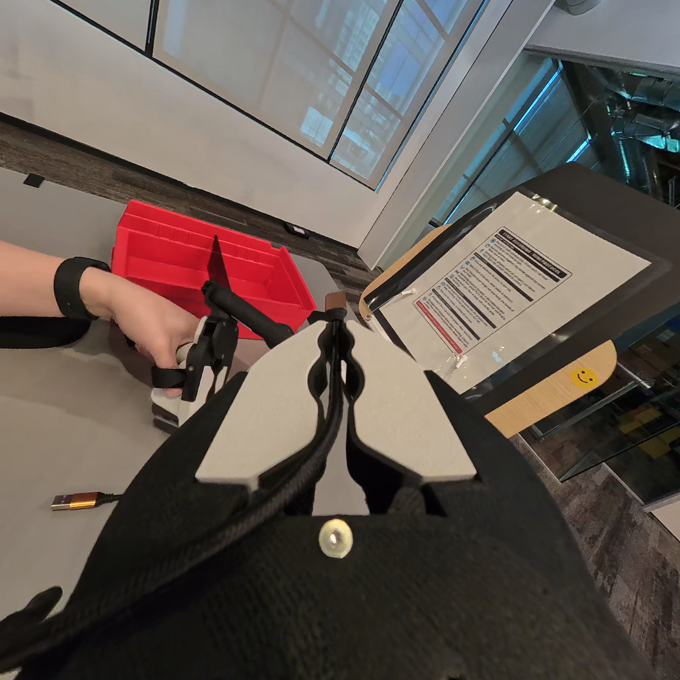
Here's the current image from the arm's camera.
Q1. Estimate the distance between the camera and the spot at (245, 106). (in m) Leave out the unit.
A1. 2.35

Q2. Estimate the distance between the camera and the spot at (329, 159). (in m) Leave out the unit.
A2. 2.93

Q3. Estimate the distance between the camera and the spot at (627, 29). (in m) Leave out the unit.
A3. 2.03

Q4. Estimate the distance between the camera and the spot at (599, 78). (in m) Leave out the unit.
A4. 2.77

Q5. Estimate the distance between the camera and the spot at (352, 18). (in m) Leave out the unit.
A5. 2.26

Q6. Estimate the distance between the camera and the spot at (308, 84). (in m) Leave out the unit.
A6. 2.43

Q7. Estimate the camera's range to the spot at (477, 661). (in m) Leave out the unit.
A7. 0.04

